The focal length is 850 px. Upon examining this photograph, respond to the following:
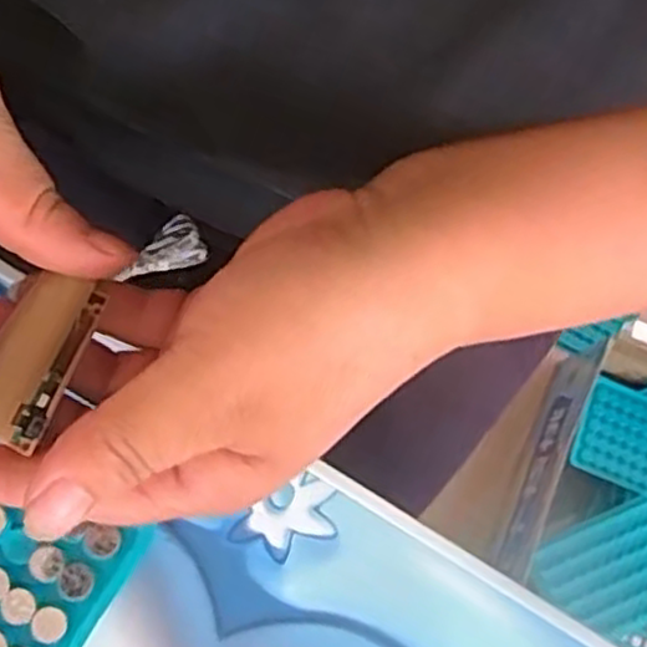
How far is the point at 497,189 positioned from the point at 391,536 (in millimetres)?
139

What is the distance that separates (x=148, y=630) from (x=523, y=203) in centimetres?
18.2

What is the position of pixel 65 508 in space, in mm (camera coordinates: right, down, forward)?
(-62, 44, 198)

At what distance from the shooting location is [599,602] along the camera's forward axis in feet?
2.378

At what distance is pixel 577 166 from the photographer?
0.696ft

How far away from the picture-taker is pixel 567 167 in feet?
0.698

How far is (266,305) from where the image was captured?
19.6 cm

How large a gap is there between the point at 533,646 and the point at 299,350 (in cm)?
16.6

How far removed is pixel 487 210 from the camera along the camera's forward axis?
0.683 feet

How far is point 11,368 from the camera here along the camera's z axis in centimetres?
21.8

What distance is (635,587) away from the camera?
73.1cm

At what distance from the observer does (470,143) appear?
0.747 ft

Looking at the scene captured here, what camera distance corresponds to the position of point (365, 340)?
19.7 cm

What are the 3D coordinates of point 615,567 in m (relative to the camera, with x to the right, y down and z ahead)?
(0.245, 0.207, 0.734)

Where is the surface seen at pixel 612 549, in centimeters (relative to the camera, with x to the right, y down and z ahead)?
(24.4, 19.3, 73.8)

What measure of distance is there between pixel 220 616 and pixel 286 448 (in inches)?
4.44

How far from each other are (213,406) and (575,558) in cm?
61.9

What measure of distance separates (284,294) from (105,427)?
5.2cm
